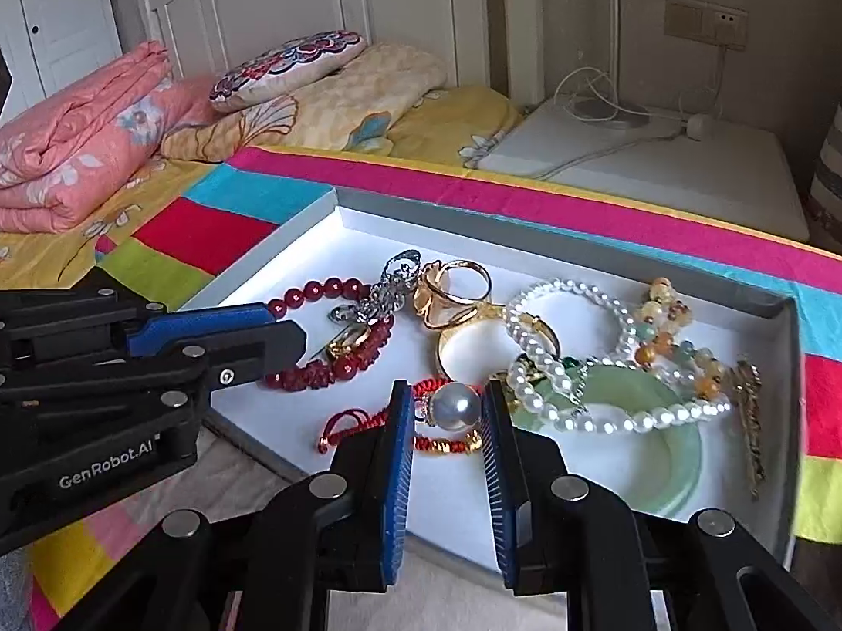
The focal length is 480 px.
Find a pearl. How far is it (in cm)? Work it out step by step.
Position in the image: (451, 406)
Opposite edges: (454, 382), (454, 431)
Size in the image = 431 − 382 = 49 px
True size ≈ 1.3 cm
Depth = focal length × true size / size in the image = 480 × 1.3 / 49 = 12.7 cm
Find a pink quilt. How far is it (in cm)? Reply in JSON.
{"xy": [69, 152], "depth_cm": 75.9}
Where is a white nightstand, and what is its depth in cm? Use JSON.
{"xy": [734, 176], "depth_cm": 63.5}
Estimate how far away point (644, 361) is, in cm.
19.4
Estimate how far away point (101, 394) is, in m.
0.093
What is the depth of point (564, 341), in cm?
22.6
